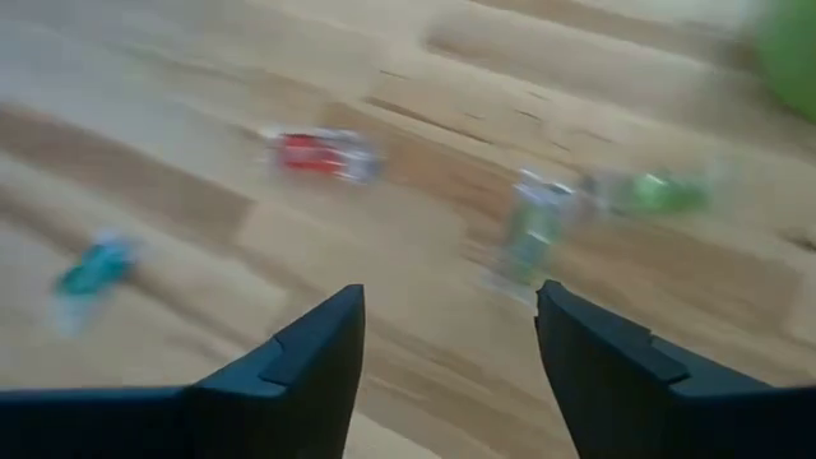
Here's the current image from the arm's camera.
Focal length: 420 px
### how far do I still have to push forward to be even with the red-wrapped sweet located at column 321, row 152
177 millimetres

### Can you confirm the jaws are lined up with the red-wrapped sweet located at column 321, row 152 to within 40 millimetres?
no

